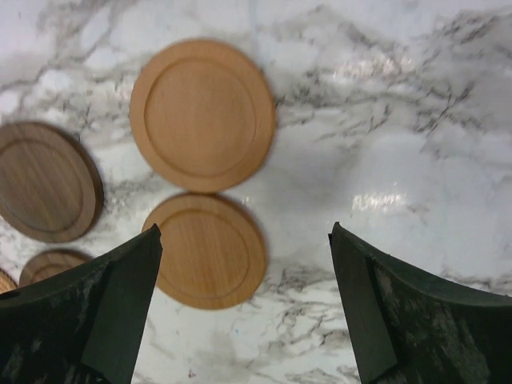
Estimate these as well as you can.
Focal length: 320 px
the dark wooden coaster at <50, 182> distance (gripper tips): 6.1 in
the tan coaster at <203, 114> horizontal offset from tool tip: Left: 1.0 in
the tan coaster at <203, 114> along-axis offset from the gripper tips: 3.0 in
